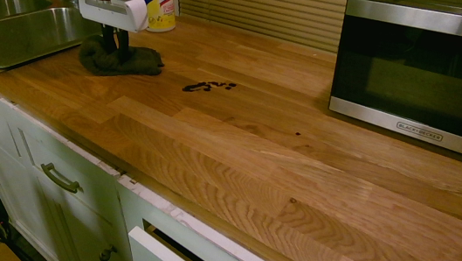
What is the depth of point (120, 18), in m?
0.778
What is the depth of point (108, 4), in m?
0.785
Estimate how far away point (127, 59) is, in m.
0.860
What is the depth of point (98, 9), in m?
0.809
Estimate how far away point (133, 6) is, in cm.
73.6
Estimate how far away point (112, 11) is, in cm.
78.5
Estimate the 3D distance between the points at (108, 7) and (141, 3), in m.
0.091
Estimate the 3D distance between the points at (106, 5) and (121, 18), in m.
0.052
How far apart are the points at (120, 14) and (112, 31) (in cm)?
9.0
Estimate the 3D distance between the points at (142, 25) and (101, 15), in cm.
12.2
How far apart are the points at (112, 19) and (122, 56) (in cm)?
9.4
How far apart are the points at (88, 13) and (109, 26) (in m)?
0.061
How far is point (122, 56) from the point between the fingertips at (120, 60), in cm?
3.4
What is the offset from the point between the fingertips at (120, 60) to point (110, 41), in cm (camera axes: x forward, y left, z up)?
-2.5, 1.8, 4.5
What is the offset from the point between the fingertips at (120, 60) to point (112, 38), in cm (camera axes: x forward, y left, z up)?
-2.3, 1.5, 5.1
